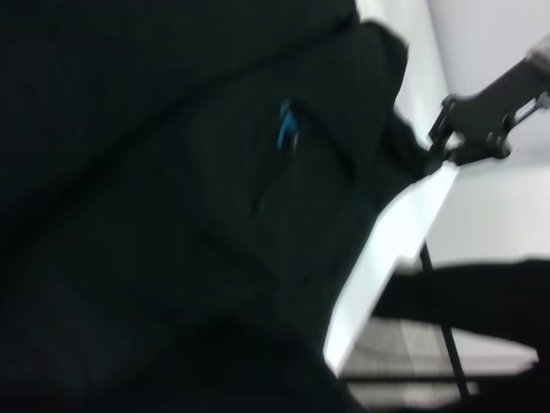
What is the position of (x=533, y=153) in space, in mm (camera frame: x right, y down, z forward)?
(428, -91, 857)

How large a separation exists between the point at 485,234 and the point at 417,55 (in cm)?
81.9

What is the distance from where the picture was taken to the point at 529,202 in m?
1.329

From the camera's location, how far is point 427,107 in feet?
2.416

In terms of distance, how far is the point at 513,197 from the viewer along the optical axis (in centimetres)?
133.6

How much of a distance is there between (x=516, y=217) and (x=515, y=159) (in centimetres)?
53.9

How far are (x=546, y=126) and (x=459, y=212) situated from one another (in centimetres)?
61.4

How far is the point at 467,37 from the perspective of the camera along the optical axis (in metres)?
0.816

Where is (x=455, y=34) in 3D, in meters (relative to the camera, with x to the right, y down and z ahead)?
(0.289, -0.272, 0.823)

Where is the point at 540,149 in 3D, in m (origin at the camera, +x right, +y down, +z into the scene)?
(0.437, -0.097, 0.851)

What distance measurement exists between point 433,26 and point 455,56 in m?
0.059

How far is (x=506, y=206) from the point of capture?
1.355m

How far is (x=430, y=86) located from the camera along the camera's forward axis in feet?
2.518

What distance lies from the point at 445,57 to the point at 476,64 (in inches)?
1.89

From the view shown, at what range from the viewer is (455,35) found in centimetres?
82.3

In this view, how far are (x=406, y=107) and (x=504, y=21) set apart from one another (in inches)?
10.95

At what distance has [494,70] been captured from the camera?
0.817 meters

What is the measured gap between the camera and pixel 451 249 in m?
1.467
